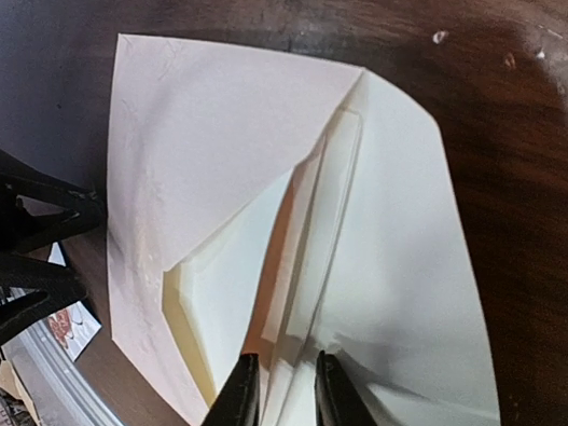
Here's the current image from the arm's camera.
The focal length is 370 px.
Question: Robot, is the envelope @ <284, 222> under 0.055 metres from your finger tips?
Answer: Yes.

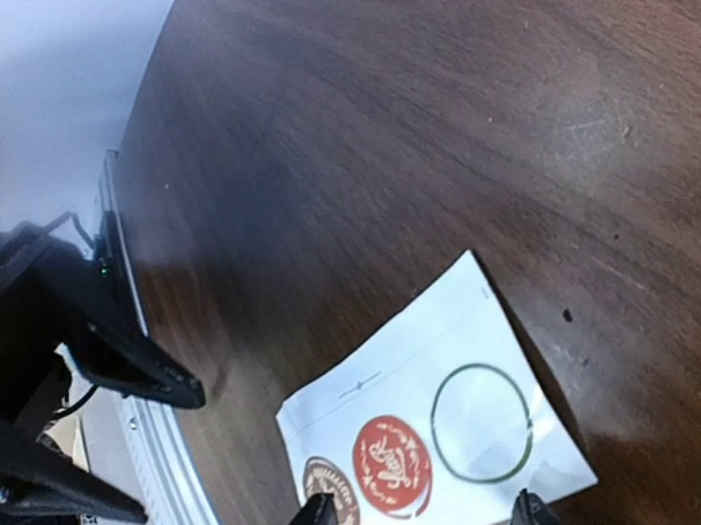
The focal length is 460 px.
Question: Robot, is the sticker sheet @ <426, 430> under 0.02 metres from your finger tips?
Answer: No.

